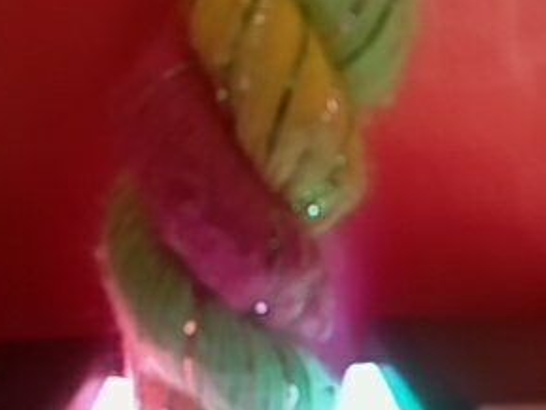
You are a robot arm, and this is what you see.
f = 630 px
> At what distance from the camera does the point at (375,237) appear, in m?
0.068
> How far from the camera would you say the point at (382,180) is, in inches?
2.6
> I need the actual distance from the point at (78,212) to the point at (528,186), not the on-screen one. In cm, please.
4.9
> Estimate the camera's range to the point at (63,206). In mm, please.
67
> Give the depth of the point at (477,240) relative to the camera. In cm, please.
7.0
